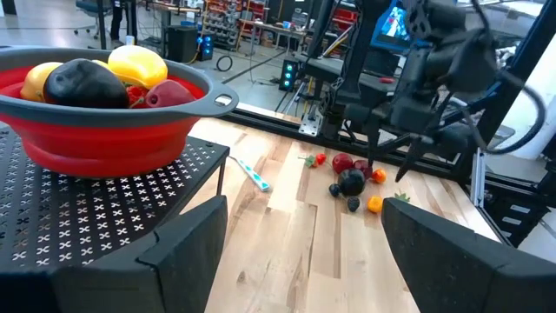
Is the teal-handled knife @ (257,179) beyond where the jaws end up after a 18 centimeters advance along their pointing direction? Yes
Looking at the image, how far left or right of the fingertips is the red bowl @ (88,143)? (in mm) Maybe 145 millimeters left.
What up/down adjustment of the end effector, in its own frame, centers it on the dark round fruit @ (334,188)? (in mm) The TCP, moving up or down in the gripper frame to center on the dark round fruit @ (334,188), needs to go 168 millimeters down.
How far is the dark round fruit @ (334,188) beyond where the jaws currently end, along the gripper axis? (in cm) Something like 36.6 centimeters.
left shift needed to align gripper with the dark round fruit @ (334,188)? No
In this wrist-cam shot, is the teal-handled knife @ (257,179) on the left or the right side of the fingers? Left, no doubt.
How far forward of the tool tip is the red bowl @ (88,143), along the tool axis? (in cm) Looks like 9.0 centimeters.
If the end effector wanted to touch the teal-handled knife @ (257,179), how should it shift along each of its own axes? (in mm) Move 52 millimeters left, 150 millimeters down and 363 millimeters forward.
